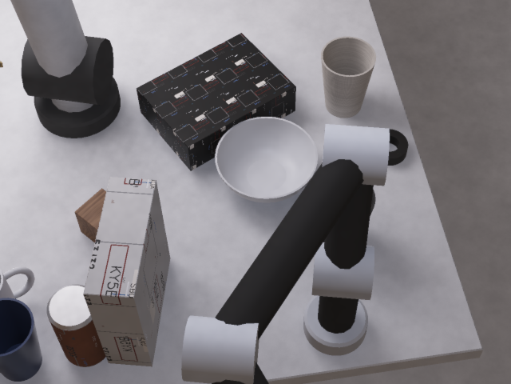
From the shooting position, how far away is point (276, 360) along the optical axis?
1196 mm

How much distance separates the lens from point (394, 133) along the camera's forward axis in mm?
1399

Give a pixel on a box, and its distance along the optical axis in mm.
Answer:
(128, 271), 1049 mm

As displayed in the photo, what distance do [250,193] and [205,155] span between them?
0.097 meters

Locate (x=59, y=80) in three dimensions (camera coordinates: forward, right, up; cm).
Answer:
(133.7, -30.2, 17.2)

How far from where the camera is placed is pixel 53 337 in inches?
48.06

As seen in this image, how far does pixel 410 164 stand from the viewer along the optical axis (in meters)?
1.386

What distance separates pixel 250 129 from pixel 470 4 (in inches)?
51.46

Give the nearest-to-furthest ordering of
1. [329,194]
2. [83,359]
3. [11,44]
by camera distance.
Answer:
[329,194]
[83,359]
[11,44]

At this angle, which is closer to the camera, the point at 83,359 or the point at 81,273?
the point at 83,359

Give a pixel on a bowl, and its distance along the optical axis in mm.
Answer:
(266,159), 1390 mm

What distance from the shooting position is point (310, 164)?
4.429 feet

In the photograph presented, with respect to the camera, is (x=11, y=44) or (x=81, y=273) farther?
(x=11, y=44)

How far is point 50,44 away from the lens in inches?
49.69

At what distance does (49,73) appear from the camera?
4.373ft

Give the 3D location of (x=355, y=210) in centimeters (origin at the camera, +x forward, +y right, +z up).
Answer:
(101.5, 11.7, -2.2)

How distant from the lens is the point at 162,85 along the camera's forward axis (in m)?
1.406

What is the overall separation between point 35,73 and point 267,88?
1.194ft

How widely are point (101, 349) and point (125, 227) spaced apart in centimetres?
19.5
